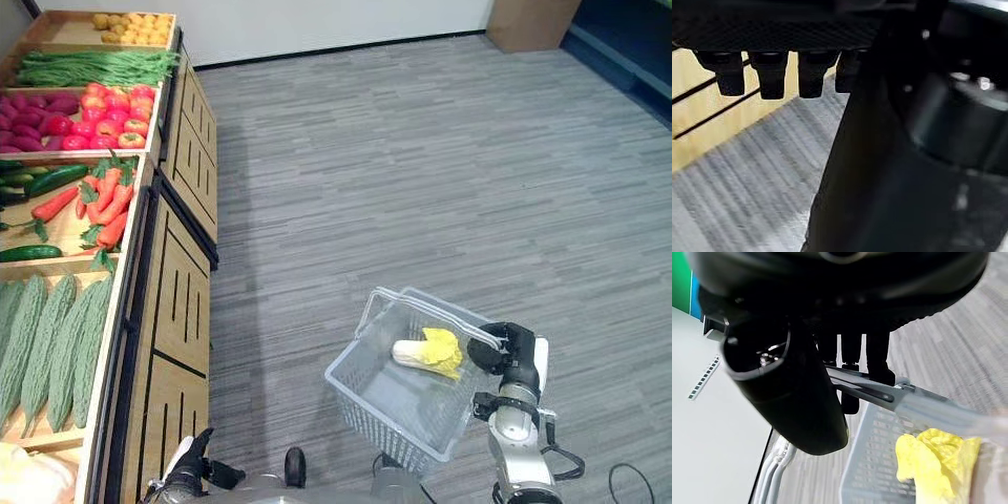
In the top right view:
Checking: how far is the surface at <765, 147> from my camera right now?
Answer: The depth is 68 centimeters.
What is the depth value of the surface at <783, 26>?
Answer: That's 7 centimeters.
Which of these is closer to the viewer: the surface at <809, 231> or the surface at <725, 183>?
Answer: I'd say the surface at <809, 231>.
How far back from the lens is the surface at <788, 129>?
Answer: Approximately 71 centimeters.
